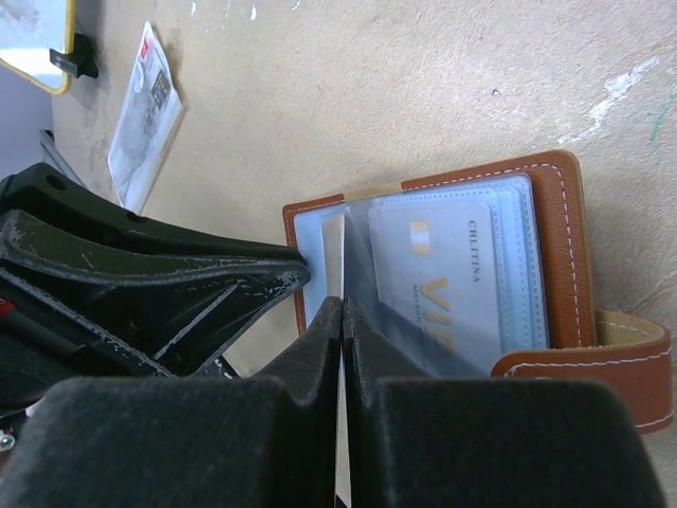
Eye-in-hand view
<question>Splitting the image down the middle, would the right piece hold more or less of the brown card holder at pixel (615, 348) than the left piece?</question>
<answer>More.</answer>
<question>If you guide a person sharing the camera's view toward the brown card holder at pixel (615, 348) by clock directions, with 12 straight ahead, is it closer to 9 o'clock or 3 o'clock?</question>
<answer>3 o'clock.</answer>
